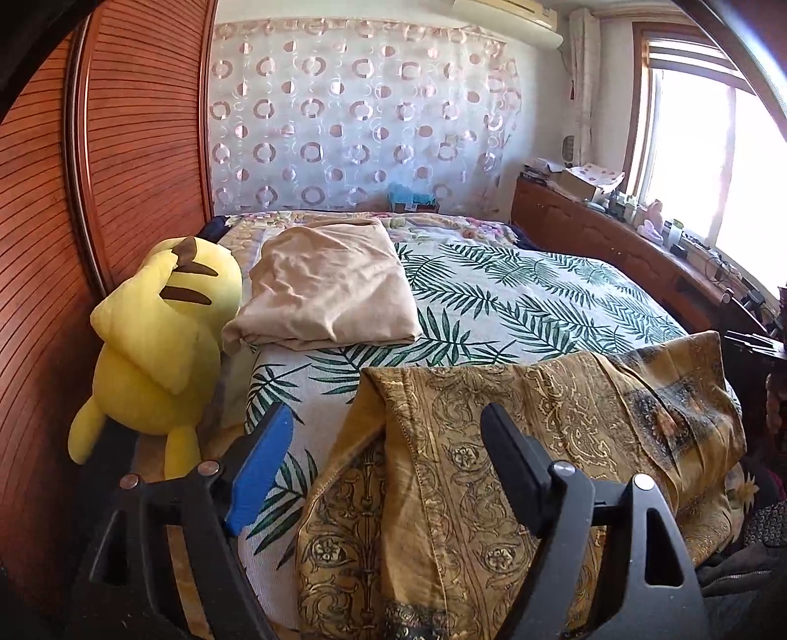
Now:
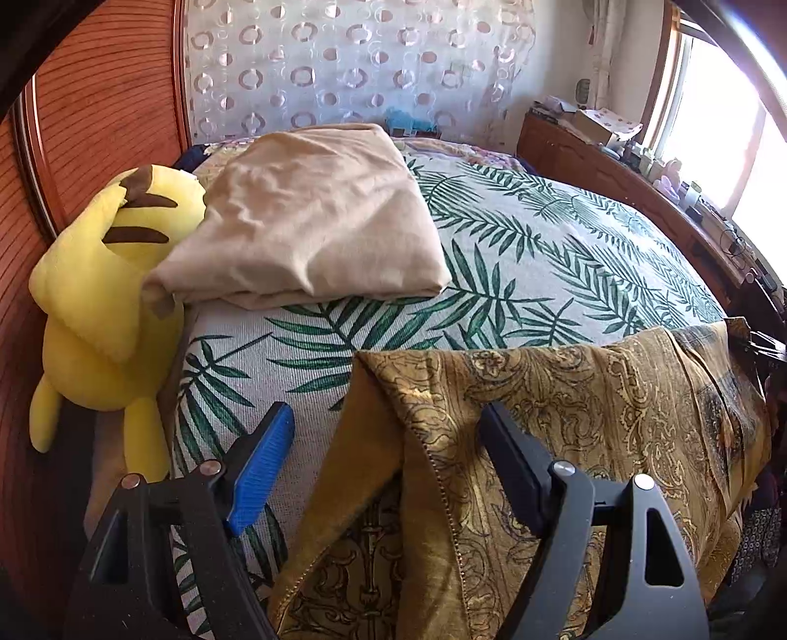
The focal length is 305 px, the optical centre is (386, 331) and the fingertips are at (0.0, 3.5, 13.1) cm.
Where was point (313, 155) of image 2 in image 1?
[331, 249]
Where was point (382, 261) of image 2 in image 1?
[378, 321]
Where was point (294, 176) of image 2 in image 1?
[320, 265]
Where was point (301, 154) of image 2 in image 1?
[322, 247]
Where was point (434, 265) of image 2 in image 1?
[409, 323]
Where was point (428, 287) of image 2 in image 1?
[406, 337]
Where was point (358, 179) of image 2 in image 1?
[363, 268]
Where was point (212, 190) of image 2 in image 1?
[257, 268]
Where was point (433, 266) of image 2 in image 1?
[409, 324]
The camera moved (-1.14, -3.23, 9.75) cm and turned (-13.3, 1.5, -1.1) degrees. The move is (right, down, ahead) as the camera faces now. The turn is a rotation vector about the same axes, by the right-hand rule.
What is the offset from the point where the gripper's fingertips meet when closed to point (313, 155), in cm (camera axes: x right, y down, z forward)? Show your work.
In image 1: (331, 249)
Lens distortion: too large to triangulate
Depth by eye ≈ 19.8 cm
Right of the camera ≈ -5.5 cm
Down from the camera ≈ -13.3 cm
From the fingertips = (right, down, depth) − fingertips = (-5.5, -13.3, 19.8) − (0.0, 3.5, 13.1) = (-5.5, -16.8, 6.7) cm
Would the fingertips close on that exact spot? no
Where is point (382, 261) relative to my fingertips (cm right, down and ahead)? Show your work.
In image 1: (378, 321)
Lens distortion: too large to triangulate
Depth by eye ≈ 15.7 cm
Right of the camera = (x − centre x) × depth / focal length = (382 − 386) × 15.7 / 305 = -0.2 cm
Down from the camera = (y − centre y) × depth / focal length = (261 − 331) × 15.7 / 305 = -3.6 cm
From the fingertips = (right, down, depth) − fingertips = (-0.2, -3.6, 15.7) − (0.0, 3.5, 13.1) = (-0.2, -7.1, 2.6) cm
Would the fingertips close on that exact spot? no
